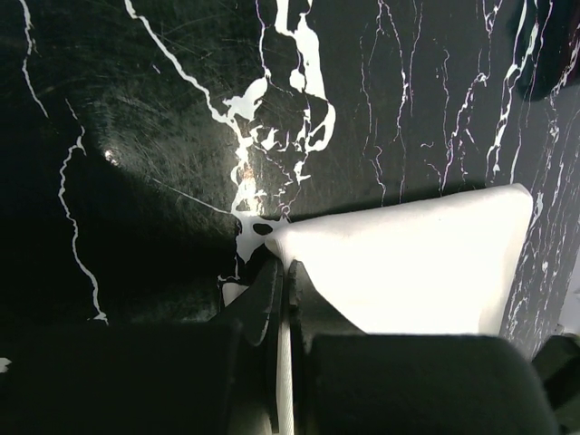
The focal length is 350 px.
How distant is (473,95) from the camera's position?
0.732ft

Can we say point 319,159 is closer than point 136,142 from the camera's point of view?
No

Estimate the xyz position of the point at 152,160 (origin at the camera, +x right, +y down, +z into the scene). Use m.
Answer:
(-0.043, -0.019, 0.109)

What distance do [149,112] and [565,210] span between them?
54.0 centimetres

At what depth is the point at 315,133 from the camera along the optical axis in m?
0.149

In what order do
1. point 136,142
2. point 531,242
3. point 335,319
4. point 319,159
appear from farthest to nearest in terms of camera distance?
point 531,242, point 319,159, point 136,142, point 335,319

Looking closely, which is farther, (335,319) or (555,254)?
(555,254)

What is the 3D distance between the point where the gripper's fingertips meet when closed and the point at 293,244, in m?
0.010

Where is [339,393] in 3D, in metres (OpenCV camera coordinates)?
(0.004, 0.015, 0.031)

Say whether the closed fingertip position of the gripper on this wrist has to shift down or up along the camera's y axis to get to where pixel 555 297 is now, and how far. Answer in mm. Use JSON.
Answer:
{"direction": "down", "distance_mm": 107}

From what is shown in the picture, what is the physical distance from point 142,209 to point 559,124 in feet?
1.327

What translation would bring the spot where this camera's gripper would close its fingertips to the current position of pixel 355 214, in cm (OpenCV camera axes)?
(3.4, -2.3, 2.7)

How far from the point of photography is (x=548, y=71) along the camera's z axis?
0.955 ft

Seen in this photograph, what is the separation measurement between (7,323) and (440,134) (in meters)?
0.219

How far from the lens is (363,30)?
14.9 centimetres

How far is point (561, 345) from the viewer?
26.7 centimetres

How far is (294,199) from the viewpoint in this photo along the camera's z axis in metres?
0.151

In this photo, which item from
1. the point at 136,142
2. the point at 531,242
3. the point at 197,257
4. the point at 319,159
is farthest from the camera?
the point at 531,242

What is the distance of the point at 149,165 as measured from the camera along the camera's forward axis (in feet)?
0.358

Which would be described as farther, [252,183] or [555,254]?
[555,254]

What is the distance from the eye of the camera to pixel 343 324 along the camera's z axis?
8.1 centimetres

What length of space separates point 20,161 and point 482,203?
0.250 meters

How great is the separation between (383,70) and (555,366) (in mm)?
265

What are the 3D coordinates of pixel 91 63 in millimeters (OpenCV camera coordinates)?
(-53, -41, 92)

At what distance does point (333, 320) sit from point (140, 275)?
6.9 centimetres

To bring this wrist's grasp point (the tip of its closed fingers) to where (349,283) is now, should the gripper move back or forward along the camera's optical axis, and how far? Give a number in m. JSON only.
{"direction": "forward", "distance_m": 0.030}

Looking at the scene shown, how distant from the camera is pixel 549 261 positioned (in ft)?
1.582
